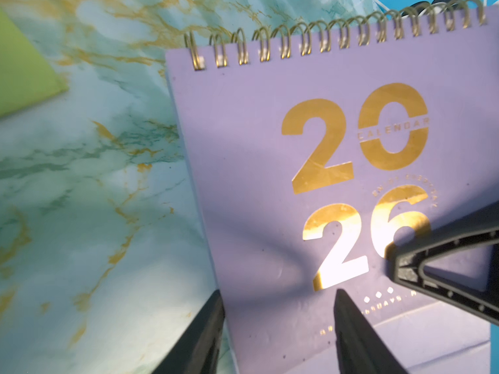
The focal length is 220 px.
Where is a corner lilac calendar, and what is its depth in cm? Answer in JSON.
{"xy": [343, 135], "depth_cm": 9.6}
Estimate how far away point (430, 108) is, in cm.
10.1
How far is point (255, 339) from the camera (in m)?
0.10
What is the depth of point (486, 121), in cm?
10.7
